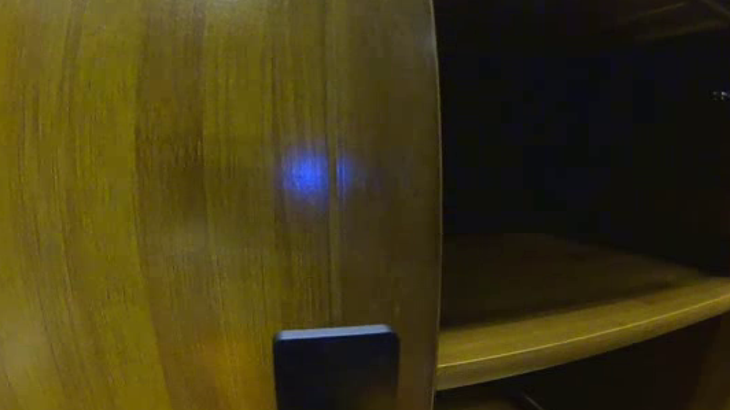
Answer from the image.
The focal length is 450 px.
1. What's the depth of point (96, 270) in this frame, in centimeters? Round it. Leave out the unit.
11
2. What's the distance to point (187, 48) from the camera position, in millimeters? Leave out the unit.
112
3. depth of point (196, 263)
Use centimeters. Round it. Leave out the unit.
12
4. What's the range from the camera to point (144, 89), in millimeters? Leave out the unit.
110
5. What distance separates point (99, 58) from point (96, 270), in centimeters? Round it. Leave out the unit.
7
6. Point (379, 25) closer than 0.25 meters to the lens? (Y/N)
Y.
